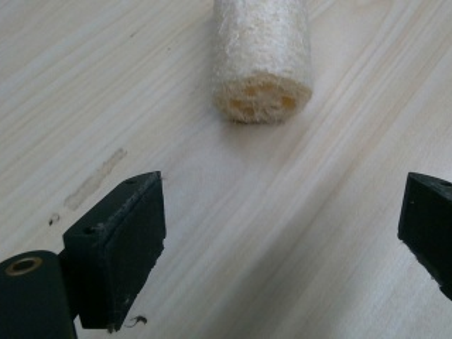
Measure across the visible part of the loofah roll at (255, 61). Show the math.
Actual span ≈ 4.2 cm
Edge pixels: (215, 61), (310, 61)
Span in the image = 310 − 215 = 95 px
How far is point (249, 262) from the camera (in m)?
0.14
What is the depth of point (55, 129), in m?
0.17
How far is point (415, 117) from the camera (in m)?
0.17
